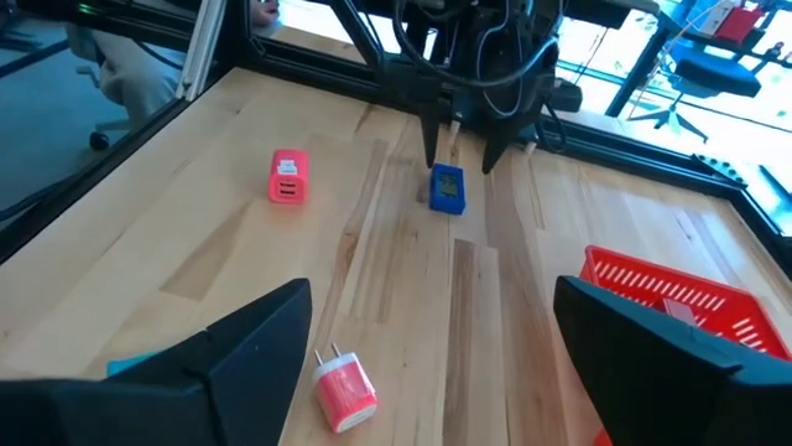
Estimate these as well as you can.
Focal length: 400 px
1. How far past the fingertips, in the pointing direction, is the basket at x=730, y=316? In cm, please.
about 20.0cm
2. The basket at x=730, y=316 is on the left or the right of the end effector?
right
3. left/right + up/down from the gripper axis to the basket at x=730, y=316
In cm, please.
27.6cm right, then 14.3cm down
